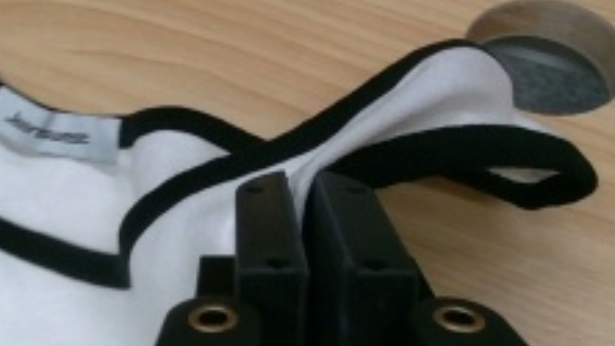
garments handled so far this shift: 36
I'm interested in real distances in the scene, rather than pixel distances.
- need distance the point at (572,101) to the point at (45,264)
- 167 mm
- How far does the camera sit from the point at (608,167)?
- 179 mm
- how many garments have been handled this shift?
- 36 garments
- Determine the distance from the point at (242,15) to the point at (167,159).
- 71 mm
- What distance separates the point at (164,145) from the small white label at (54,125)?
- 39 mm
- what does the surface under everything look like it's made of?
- It looks like wood, or a wood-effect laminate, with a light grain.
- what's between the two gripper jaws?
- part of the white garment
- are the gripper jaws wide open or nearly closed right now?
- They're nearly closed, with only a narrow gap between them.
